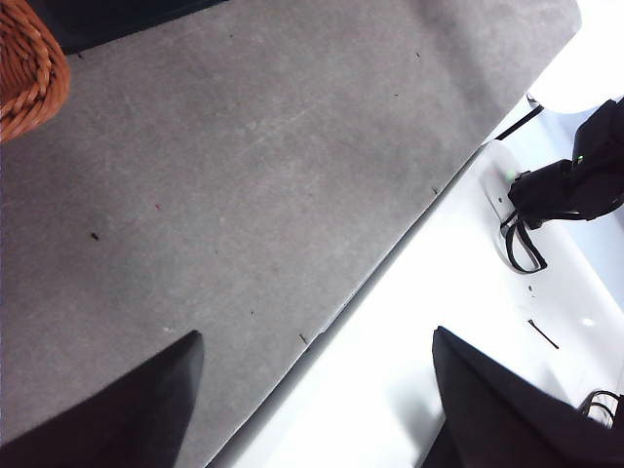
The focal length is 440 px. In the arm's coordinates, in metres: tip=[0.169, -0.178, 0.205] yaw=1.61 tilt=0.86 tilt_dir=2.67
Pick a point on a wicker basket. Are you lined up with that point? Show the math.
Wicker basket: pixel (33, 63)
Going straight down, the gripper lands at: (172, 377)
Error right in the image ~ -0.100 m
Error up in the image ~ 0.142 m
Image right, in the arm's axes = (cos(yaw), sin(yaw)) = (cos(1.61), sin(1.61)) = (-0.039, 0.999)
Image up, in the arm's axes = (-sin(yaw), cos(yaw)) = (-0.999, -0.039)
Move = error right * image right + error up * image up = -0.100 * (-0.039, 0.999) + 0.142 * (-0.999, -0.039) = (-0.138, -0.105) m
Target = tip + move = (0.169, -0.178) + (-0.138, -0.105) = (0.031, -0.283) m
Distance to move = sqrt((-0.138)**2 + (-0.105)**2) = 0.173 m
Lined up (within 0.02 m)? 0.173 >= 0.02, so no
